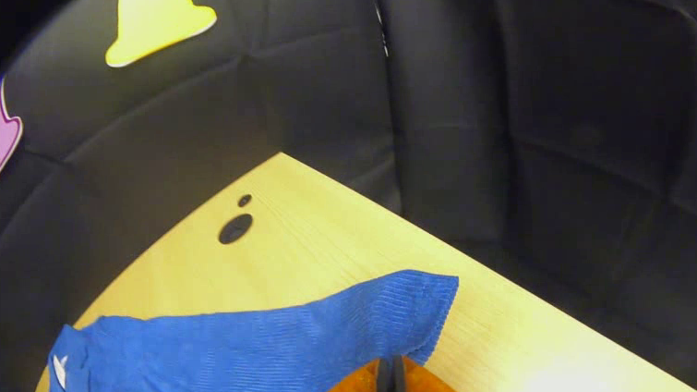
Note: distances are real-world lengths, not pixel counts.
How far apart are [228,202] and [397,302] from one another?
35.7 centimetres

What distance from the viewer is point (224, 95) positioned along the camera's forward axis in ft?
1.401

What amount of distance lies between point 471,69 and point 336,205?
390 millimetres

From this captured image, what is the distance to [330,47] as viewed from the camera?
49.4 centimetres

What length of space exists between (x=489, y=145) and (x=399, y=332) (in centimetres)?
50.1

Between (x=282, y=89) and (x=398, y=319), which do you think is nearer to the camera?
(x=398, y=319)

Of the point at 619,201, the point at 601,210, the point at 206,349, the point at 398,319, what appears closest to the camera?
the point at 398,319

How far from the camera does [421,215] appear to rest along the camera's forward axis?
2.493 ft

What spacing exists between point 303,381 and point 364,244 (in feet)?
0.488

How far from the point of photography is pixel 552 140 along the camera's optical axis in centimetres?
41.7

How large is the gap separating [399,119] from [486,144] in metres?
0.197

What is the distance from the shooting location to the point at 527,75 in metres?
0.395

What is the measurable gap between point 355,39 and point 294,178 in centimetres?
34.5

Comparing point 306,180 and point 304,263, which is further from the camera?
point 306,180

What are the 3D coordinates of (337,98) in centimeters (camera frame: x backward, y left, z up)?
(-56.0, 2.6, 22.0)

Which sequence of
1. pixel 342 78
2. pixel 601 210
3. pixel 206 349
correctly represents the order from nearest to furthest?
1. pixel 206 349
2. pixel 601 210
3. pixel 342 78

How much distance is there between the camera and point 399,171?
0.739 meters

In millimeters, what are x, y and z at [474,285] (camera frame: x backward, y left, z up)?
(-196, -94, -73)

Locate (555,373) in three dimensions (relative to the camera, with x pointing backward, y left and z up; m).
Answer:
(-0.117, -0.126, -0.118)

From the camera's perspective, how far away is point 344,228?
0.302 m

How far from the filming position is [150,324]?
0.849 feet

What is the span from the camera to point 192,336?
0.238 metres

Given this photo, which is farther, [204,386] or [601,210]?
[601,210]
